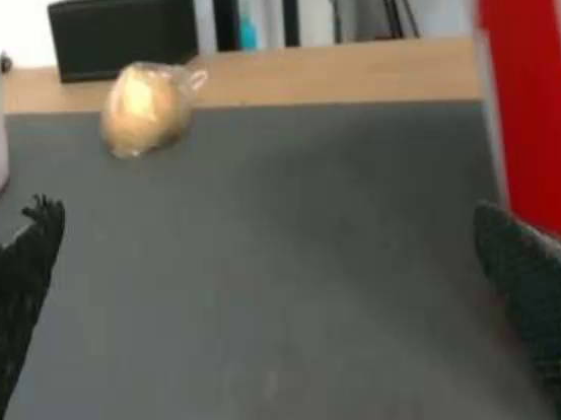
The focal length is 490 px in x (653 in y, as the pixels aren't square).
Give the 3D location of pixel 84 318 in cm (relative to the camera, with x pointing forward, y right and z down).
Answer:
(29.9, -12.2, 5.1)

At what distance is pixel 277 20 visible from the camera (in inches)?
59.88

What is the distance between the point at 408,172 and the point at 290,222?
105 mm

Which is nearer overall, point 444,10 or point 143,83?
point 143,83

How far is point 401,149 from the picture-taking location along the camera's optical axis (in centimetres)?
44.0

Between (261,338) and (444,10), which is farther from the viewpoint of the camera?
(444,10)

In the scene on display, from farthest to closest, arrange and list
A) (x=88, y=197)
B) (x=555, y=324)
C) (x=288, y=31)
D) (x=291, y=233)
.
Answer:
(x=288, y=31) > (x=88, y=197) > (x=291, y=233) > (x=555, y=324)

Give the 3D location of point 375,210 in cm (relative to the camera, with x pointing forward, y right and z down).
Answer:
(36.3, 6.7, 0.1)

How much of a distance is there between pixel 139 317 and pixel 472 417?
7.29 inches

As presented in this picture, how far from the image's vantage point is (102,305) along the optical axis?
309mm

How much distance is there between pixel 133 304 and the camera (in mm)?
305

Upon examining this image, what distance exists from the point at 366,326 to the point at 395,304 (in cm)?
2.2

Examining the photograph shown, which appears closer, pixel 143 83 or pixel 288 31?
pixel 143 83

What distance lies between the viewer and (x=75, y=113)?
64.4 centimetres

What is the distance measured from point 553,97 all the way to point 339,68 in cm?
50.2

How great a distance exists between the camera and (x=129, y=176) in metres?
0.464

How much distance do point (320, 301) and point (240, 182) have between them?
158 millimetres

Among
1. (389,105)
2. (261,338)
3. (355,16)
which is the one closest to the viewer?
(261,338)

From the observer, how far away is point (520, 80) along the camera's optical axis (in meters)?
0.193

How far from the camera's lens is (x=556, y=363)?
3.95 inches

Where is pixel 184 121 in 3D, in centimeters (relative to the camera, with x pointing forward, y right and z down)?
(51.2, -10.1, -6.9)

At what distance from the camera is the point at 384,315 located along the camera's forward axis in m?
0.276

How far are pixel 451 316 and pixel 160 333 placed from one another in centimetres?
16.0
